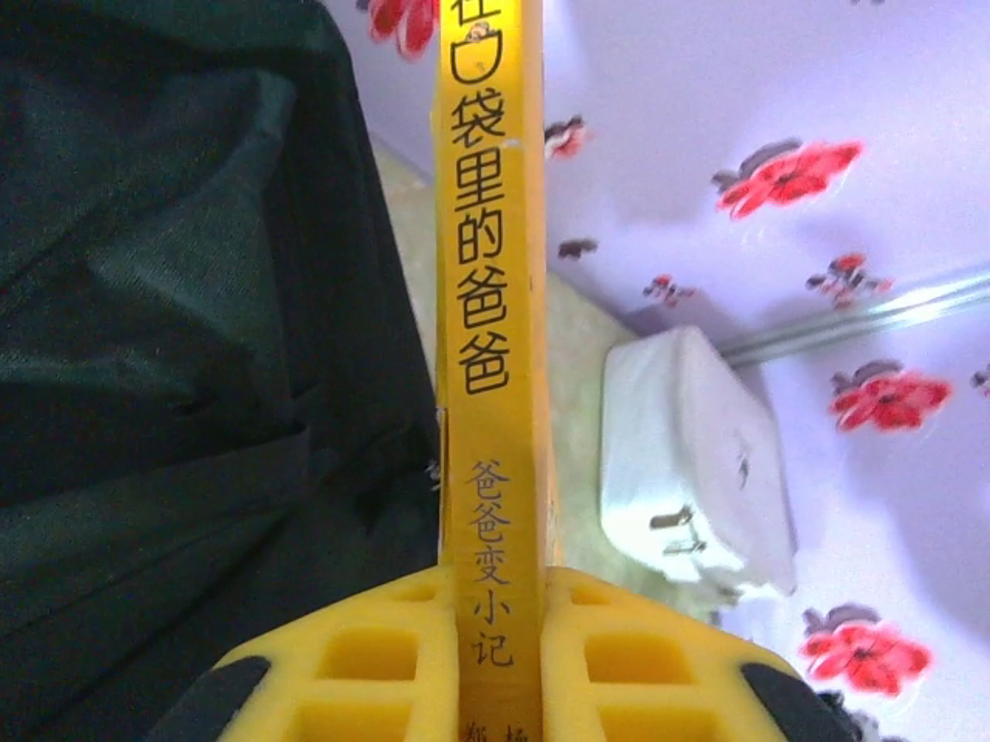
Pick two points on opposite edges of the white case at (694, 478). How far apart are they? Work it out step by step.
Real span ~ 24.4 cm
Opposite edges: (686, 326), (700, 582)
Apparent span = sqrt((700 - 686)**2 + (582 - 326)**2) = 256 px
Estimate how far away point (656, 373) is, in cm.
58.8
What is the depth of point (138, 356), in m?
0.204
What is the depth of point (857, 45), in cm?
40.9
